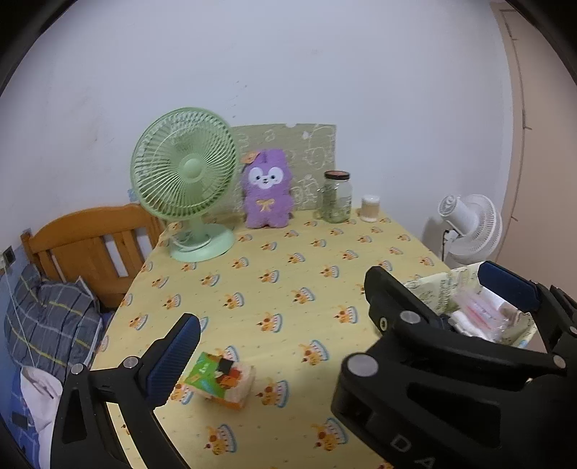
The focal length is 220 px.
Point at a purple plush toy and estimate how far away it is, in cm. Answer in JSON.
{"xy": [267, 176], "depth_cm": 55.9}
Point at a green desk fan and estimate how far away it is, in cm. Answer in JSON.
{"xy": [185, 160], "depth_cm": 32.3}
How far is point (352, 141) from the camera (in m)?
0.615
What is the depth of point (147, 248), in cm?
66.4
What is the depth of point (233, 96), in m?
0.497
